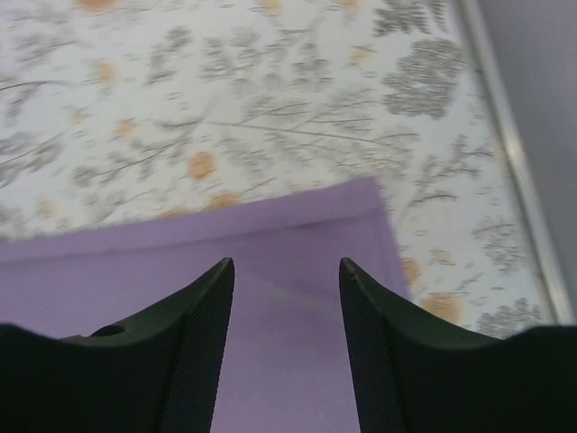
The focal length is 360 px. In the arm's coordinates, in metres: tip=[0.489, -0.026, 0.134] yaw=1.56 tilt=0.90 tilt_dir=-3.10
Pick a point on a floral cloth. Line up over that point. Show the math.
Floral cloth: pixel (147, 108)
Going straight down, the gripper lands at: (298, 249)
Gap right in the image ~ -0.116 m
Gap up in the image ~ 0.109 m
Image right, in the arm's axes = (cos(yaw), sin(yaw)) = (cos(1.56), sin(1.56)) = (0.011, 1.000)
Image up, in the arm's axes = (-sin(yaw), cos(yaw)) = (-1.000, 0.011)
Move = gap right * image right + gap up * image up = -0.116 * (0.011, 1.000) + 0.109 * (-1.000, 0.011) = (-0.110, -0.115) m
Target = tip + move = (0.489, -0.026) + (-0.110, -0.115) = (0.379, -0.141) m
Distance to move = sqrt((-0.110)**2 + (-0.115)**2) = 0.159 m
Lined up before moving (within 0.02 m)? 0.159 >= 0.02, so no
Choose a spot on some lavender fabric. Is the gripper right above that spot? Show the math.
Lavender fabric: pixel (70, 284)
Going straight down, the gripper lands at: (298, 249)
Gap right in the image ~ -0.179 m
Gap up in the image ~ -0.028 m
Image right, in the arm's axes = (cos(yaw), sin(yaw)) = (cos(1.56), sin(1.56)) = (0.011, 1.000)
Image up, in the arm's axes = (-sin(yaw), cos(yaw)) = (-1.000, 0.011)
Move = gap right * image right + gap up * image up = -0.179 * (0.011, 1.000) + (-0.028) * (-1.000, 0.011) = (0.026, -0.179) m
Target = tip + move = (0.489, -0.026) + (0.026, -0.179) = (0.515, -0.205) m
Distance to move = sqrt(0.026**2 + (-0.179)**2) = 0.181 m
Lined up (within 0.02 m)? 0.181 >= 0.02, so no
